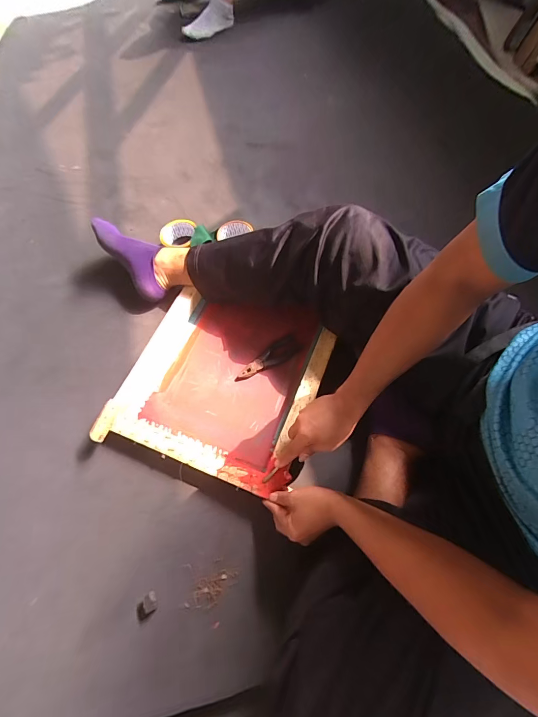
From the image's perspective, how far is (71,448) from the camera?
0.67 m

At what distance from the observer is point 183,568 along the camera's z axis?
571 mm

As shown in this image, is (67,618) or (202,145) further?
(202,145)

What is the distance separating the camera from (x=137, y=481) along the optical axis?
2.074 ft

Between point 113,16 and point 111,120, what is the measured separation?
506mm

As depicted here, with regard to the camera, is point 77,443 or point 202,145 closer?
point 77,443

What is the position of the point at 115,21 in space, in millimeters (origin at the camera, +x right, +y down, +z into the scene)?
(-574, -1257, 1270)

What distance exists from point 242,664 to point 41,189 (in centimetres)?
125.9

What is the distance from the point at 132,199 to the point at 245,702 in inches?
42.70

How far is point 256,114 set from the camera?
4.022ft

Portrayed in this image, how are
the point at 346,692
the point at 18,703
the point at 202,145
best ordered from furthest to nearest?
the point at 202,145 > the point at 18,703 > the point at 346,692

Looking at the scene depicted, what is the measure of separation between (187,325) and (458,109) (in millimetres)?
1545

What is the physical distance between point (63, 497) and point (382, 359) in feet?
2.04

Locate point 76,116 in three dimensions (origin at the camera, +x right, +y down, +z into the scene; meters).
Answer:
(-0.627, -0.790, 1.109)

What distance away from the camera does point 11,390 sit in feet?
2.33

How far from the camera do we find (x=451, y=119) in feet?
4.77

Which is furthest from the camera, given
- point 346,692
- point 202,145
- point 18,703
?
point 202,145

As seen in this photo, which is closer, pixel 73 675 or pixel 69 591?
pixel 73 675

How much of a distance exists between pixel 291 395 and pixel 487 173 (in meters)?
1.54

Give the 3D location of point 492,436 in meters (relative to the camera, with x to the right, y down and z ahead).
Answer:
(0.266, 0.093, 0.405)

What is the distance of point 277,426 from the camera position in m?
0.66

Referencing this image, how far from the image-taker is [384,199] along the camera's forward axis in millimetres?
1626

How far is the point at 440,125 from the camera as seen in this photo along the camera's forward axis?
1502mm
